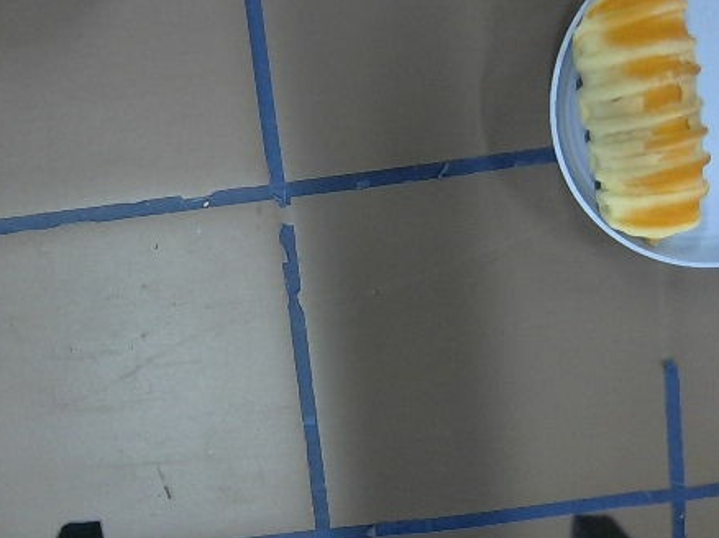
What is the remaining forward travel for the fingers to reach the bread at (x=634, y=43)? Reply in plain English.
Answer:
Approximately 27.9 centimeters.
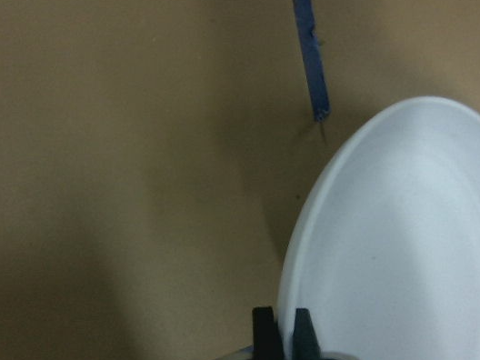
What is the remaining forward travel for the fingers to reach the plate at (x=411, y=259)? Reply in plain English.
Answer:
Approximately 5.9 centimeters.
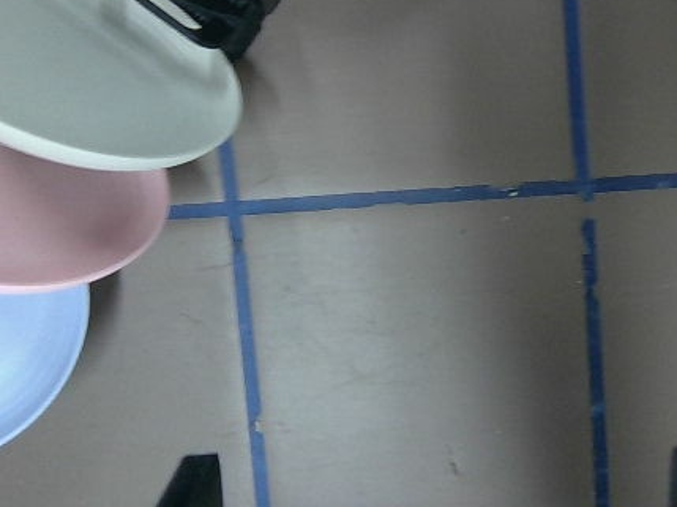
What is the remaining forward travel for the fingers to reach the plate at (x=2, y=29)? Reply in plain English.
Answer:
Approximately 24.4 centimeters.
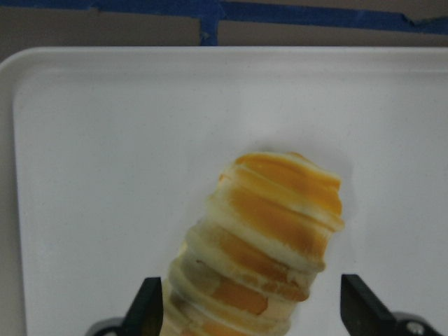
What is the remaining forward travel for the fingers to reach the plate at (x=128, y=133)? Reply in plain English.
Answer:
Approximately 2.5 centimeters.
